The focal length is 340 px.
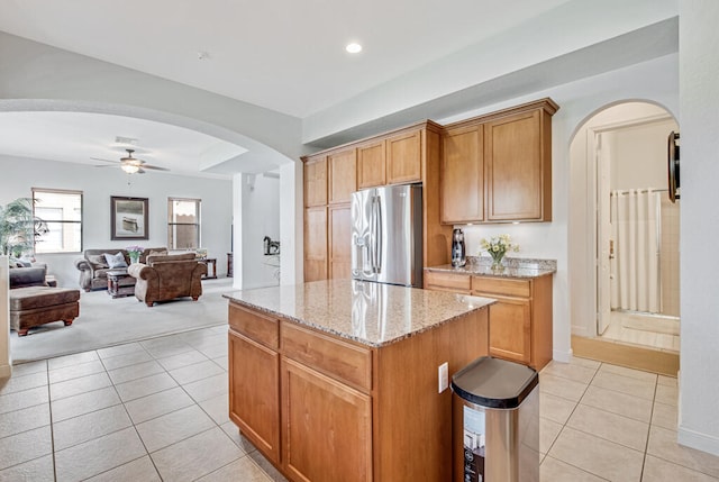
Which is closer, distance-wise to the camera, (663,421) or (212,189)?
(663,421)

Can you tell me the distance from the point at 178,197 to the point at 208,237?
1.38 meters

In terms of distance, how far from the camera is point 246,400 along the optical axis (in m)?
2.04

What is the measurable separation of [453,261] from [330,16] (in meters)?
2.65

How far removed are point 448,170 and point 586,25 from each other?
165 cm

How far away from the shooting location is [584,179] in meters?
3.91

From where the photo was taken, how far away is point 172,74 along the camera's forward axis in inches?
145

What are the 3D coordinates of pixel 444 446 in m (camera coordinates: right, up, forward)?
(0.37, -0.91, 1.52)

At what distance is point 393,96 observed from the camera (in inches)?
154

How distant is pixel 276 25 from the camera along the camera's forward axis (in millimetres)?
2855

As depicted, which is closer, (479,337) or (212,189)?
(479,337)

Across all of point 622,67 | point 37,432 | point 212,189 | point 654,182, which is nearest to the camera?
point 37,432

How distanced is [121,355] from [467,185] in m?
4.12

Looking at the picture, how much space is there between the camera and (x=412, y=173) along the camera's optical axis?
3.78 metres

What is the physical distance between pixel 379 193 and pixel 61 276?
822 cm

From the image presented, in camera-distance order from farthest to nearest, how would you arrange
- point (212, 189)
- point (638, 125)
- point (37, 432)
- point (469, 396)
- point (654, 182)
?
1. point (212, 189)
2. point (654, 182)
3. point (638, 125)
4. point (37, 432)
5. point (469, 396)

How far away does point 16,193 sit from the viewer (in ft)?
24.1

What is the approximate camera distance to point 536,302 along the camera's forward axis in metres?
3.00

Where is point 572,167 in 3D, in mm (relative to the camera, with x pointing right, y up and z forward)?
(2461, 844, 3967)

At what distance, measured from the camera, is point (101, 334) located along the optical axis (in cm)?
444

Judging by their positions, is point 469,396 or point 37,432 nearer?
point 469,396

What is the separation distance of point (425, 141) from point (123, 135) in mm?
5242

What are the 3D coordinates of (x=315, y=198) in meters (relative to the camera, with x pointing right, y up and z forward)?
(-0.65, 0.63, 5.05)
